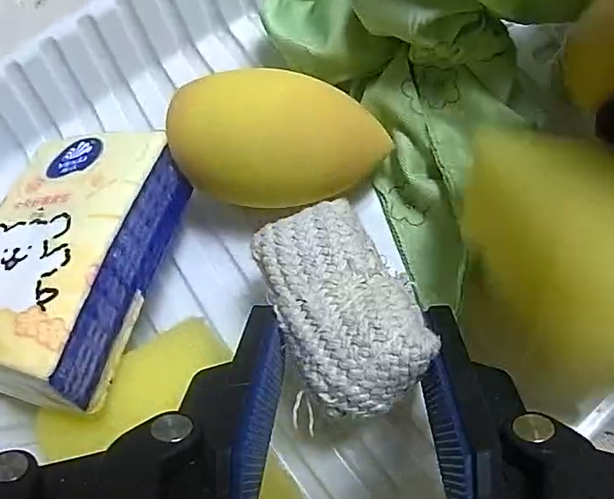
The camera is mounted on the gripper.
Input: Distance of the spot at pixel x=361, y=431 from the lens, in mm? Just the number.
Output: 143
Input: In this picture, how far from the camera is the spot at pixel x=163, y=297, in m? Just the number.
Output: 0.162
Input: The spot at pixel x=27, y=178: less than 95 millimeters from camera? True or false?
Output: False.
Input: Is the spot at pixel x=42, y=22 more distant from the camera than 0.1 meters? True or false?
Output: True.
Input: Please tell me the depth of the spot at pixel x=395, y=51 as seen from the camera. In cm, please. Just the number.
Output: 15.5
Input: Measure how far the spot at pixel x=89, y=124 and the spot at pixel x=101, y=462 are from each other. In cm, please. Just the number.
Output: 14.5
